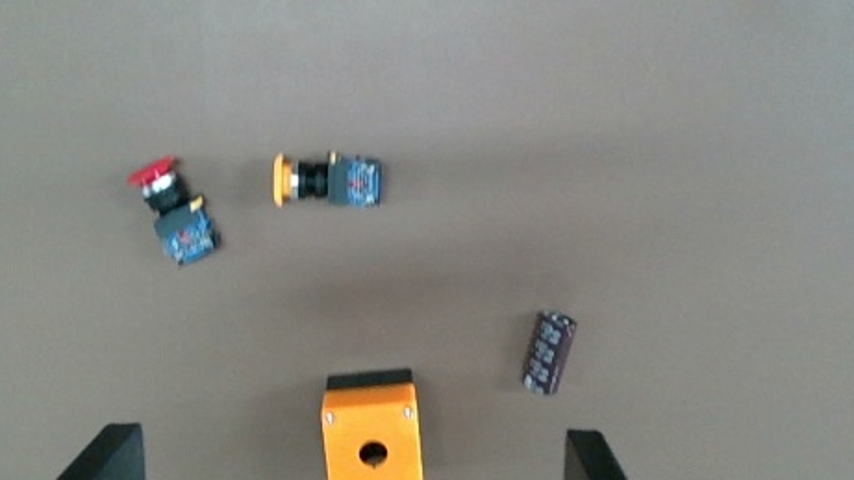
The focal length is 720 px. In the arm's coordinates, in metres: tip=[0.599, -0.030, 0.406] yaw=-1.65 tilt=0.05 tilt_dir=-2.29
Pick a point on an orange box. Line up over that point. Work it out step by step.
Orange box: pixel (369, 406)
Going straight down, the gripper lands at: (370, 194)
Offset right in the picture ≈ -0.005 m
Offset up in the picture ≈ -0.157 m
Picture right, in the arm's axes = (cos(yaw), sin(yaw)) = (cos(-1.65), sin(-1.65)) = (-0.079, -0.997)
Picture up, in the arm's axes = (-sin(yaw), cos(yaw)) = (0.997, -0.079)
Move = offset right × picture right + offset up × picture up = -0.005 × (-0.079, -0.997) + (-0.157) × (0.997, -0.079) = (-0.156, 0.017) m
Target = tip + move = (0.599, -0.030) + (-0.156, 0.017) = (0.443, -0.013) m
Length of the move = √((-0.156)² + 0.017²) = 0.157 m
Already lined up (within 0.02 m)? 0.157 ≥ 0.02, so no
